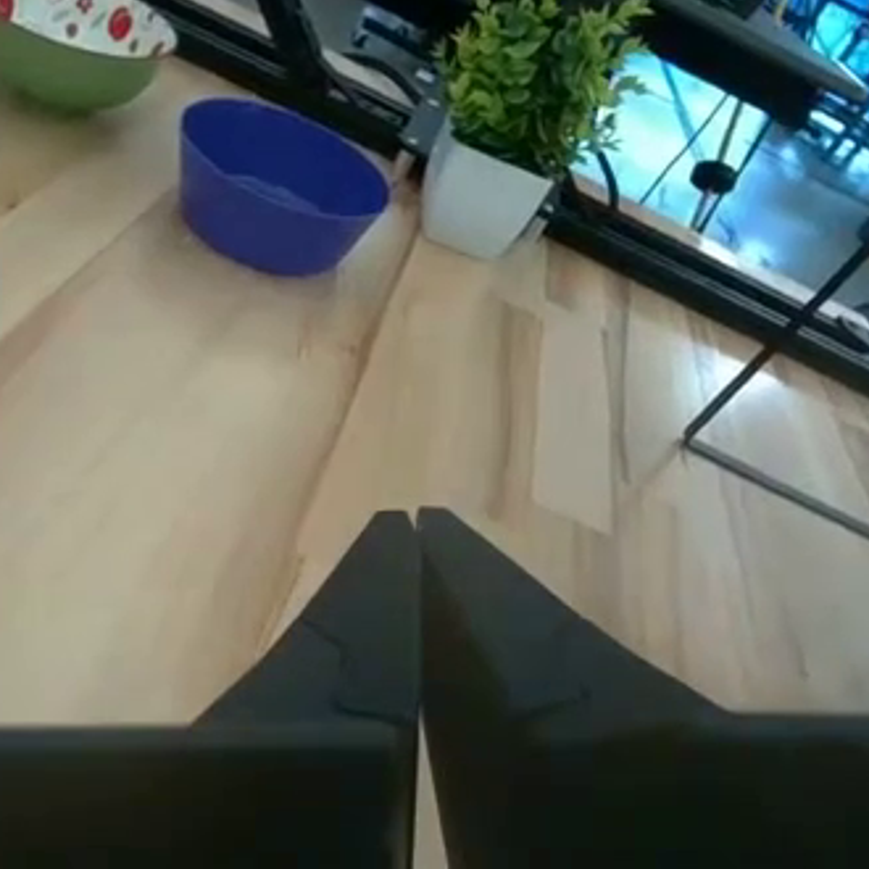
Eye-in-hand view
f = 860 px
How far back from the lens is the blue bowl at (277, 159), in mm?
The blue bowl at (277, 159) sits about 505 millimetres away.

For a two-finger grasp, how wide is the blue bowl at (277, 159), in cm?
My estimate is 9.9 centimetres.

